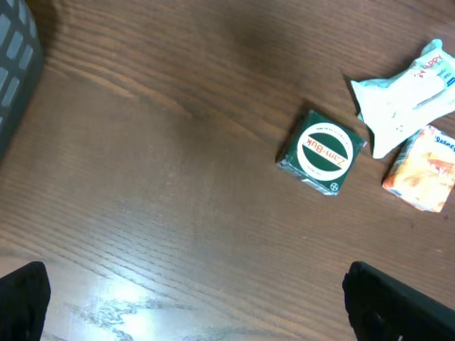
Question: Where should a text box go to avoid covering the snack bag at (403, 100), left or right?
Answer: Left

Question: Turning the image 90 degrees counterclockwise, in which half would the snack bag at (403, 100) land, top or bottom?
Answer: Top

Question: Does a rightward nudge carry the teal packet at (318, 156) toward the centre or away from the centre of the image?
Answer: Away from the centre

